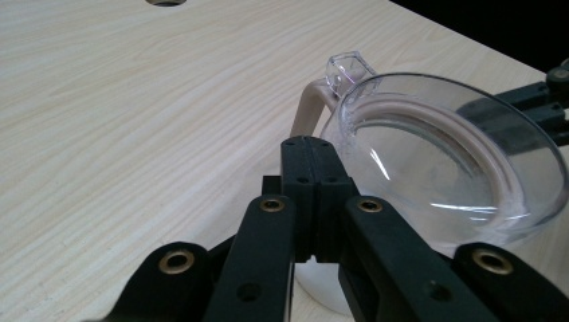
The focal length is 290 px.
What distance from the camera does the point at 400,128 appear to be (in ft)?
0.392

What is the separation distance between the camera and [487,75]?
1.089 ft

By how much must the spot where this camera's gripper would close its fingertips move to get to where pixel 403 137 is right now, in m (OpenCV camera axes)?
(0.039, -0.017, 0.004)

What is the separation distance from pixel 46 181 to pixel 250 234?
188 mm

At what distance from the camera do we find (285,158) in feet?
0.316

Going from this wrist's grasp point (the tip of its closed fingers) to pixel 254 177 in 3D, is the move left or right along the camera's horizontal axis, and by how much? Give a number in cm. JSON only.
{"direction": "left", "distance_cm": 3.1}

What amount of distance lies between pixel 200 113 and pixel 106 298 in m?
0.143

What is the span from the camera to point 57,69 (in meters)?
0.248

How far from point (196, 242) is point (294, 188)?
4.51 inches

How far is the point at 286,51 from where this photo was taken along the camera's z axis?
0.307 metres

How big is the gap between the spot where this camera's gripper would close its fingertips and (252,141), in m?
0.121

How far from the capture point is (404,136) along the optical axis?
4.65 inches

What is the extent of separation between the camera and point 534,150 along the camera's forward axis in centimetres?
10.5

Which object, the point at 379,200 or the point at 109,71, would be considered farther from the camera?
the point at 109,71

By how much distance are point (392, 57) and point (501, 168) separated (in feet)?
0.856

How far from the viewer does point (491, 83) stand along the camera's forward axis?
323mm

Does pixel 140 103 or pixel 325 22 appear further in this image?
pixel 325 22

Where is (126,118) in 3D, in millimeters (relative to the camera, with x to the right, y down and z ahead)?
(-122, -33, 225)

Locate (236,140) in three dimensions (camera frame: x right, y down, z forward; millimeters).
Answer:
(-37, -16, 226)

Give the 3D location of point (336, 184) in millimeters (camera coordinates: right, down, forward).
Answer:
(15, 7, 83)

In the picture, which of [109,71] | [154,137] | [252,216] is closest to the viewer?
[252,216]

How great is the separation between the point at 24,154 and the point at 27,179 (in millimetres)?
21

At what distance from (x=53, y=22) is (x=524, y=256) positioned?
452 millimetres

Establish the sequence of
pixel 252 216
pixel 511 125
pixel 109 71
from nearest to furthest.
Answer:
pixel 252 216 → pixel 511 125 → pixel 109 71

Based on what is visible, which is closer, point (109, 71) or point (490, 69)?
point (109, 71)

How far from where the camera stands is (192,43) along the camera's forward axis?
11.58 inches

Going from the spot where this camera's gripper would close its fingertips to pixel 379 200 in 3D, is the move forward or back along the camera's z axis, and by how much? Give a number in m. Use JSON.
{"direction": "back", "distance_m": 0.036}
